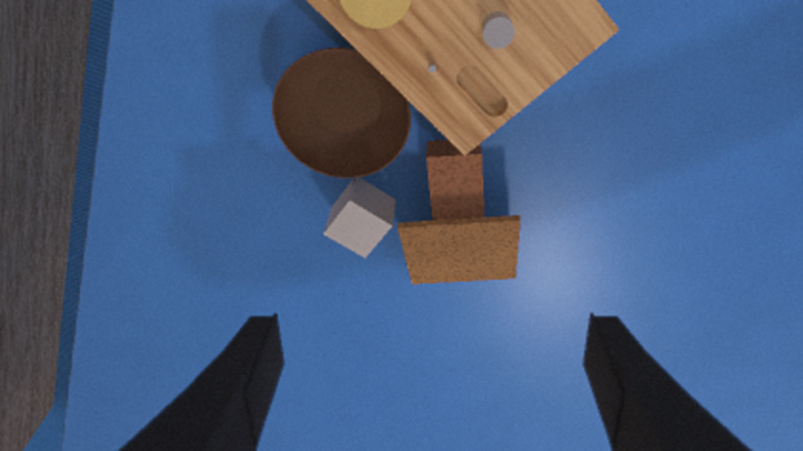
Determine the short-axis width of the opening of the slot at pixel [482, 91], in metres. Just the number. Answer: 0.016
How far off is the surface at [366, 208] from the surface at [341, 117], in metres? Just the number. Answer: 0.073
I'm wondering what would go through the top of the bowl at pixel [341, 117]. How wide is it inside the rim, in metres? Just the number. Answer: 0.098
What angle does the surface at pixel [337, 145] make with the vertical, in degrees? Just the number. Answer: 54
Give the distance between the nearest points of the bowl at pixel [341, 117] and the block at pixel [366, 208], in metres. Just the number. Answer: 0.015
